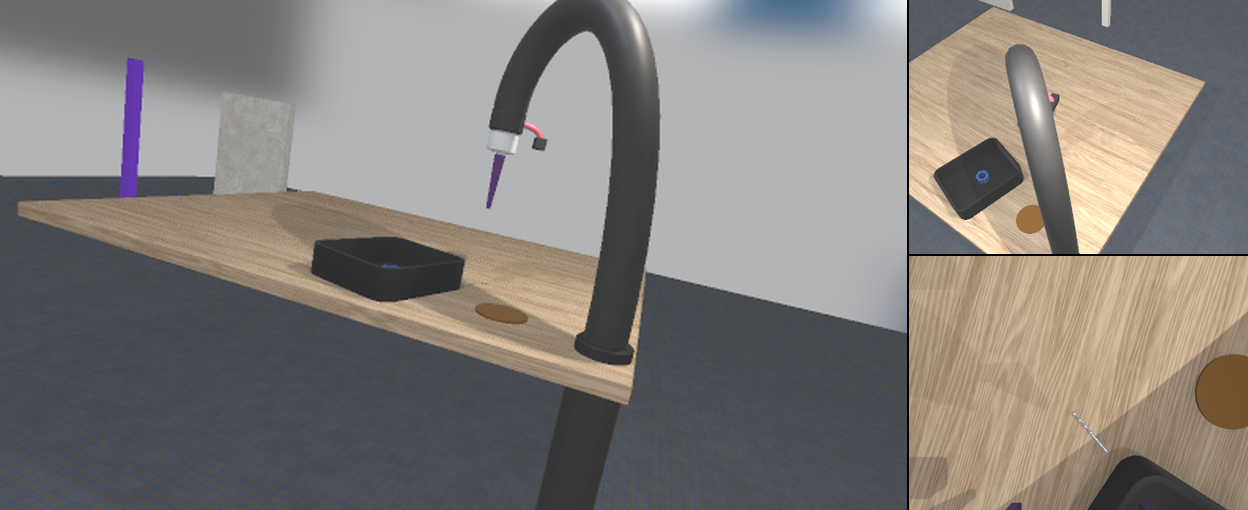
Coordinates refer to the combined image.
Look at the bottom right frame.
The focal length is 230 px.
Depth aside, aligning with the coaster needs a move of 20.3 cm to the right and 6.1 cm up.
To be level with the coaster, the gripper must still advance 15.9 cm.
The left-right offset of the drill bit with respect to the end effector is 2.5 cm to the right.
